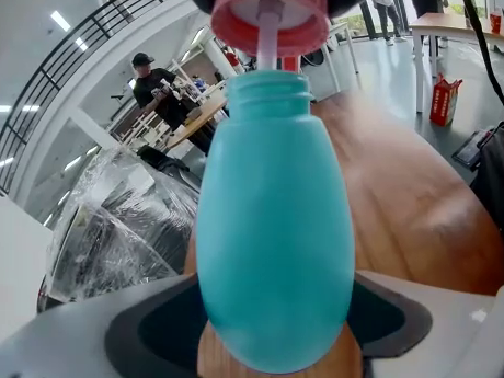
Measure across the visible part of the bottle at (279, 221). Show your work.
True size ≈ 5.6 cm
Opposite edges: (197, 221), (351, 221)
Apparent size = 351 - 197 = 154 px
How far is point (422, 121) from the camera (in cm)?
104.1
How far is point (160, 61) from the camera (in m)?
3.001
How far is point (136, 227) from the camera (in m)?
0.399
